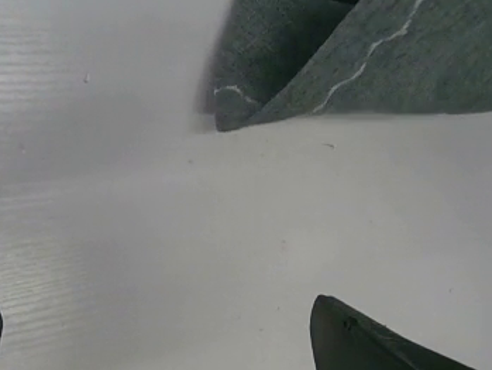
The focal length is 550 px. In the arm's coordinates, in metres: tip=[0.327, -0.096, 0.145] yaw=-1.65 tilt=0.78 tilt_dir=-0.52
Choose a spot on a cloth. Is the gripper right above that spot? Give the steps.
Cloth: at (330, 26)
Spot straight below the gripper: (56, 223)
Offset right in the image: about 0.146 m
Offset up in the image: about 0.100 m
Image right, in the arm's axes = (cos(yaw), sin(yaw)) = (cos(-1.65), sin(-1.65)) = (-0.079, -0.997)
Image up, in the arm's axes = (-sin(yaw), cos(yaw)) = (0.997, -0.079)
Move = offset right * image right + offset up * image up = 0.146 * (-0.079, -0.997) + 0.100 * (0.997, -0.079) = (0.088, -0.153) m
New position = tip + move = (0.327, -0.096) + (0.088, -0.153) = (0.415, -0.249) m
Distance to move = sqrt(0.088^2 + (-0.153)^2) = 0.177 m
Lined up (within 0.02 m)? 0.177 >= 0.02, so no
